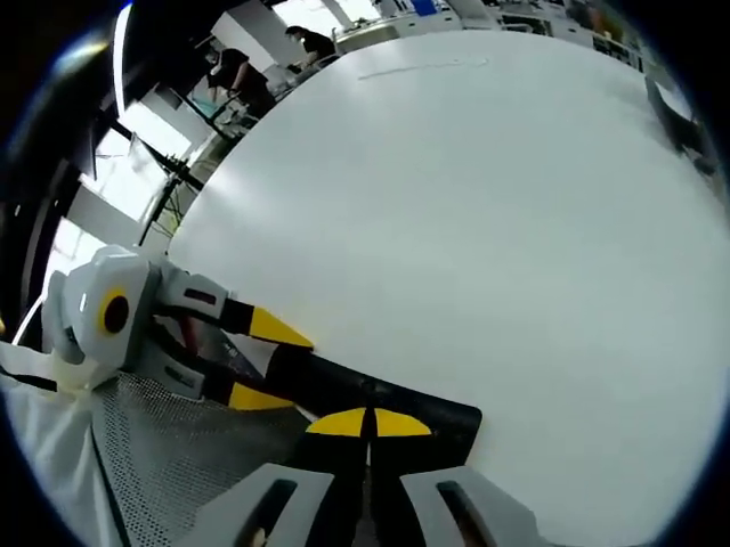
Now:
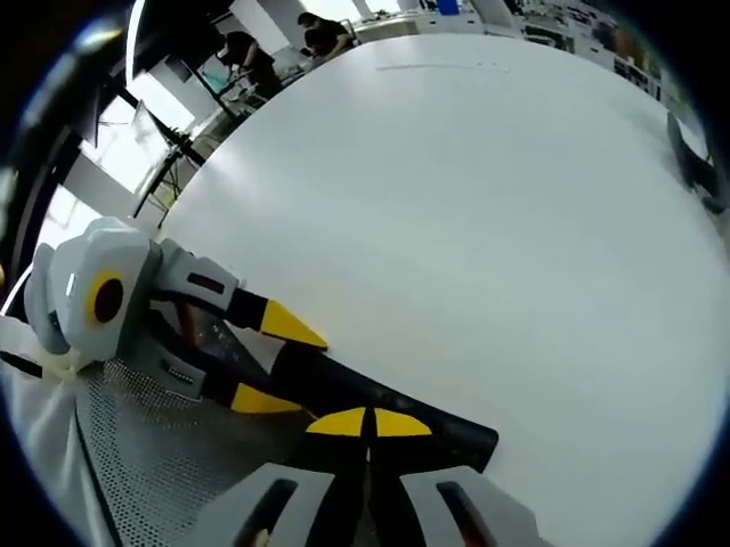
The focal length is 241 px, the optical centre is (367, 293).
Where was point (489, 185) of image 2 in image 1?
[463, 175]
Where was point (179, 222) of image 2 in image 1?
[181, 246]
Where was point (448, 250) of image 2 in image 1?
[424, 242]
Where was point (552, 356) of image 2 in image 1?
[539, 337]
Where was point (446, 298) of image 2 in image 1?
[424, 289]
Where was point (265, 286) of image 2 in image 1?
[260, 296]
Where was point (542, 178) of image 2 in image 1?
[516, 160]
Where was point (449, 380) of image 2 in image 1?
[432, 369]
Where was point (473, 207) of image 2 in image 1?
[447, 199]
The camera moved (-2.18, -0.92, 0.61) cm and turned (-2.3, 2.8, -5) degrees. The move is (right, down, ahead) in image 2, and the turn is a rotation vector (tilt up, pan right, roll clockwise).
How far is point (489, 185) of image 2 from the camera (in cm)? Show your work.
Same point in image 1: (463, 175)
Lens distortion: too large to triangulate
Estimated depth ≈ 17.2 cm
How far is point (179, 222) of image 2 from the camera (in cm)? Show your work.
Same point in image 1: (181, 246)
Lens distortion: too large to triangulate
Estimated depth ≈ 41.6 cm
